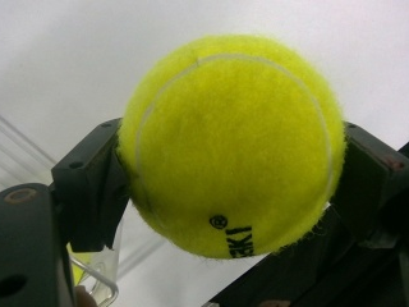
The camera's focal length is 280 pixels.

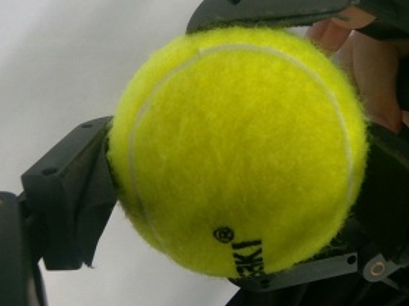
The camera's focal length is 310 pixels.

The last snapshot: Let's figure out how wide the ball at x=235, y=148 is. roughly 6.8 centimetres
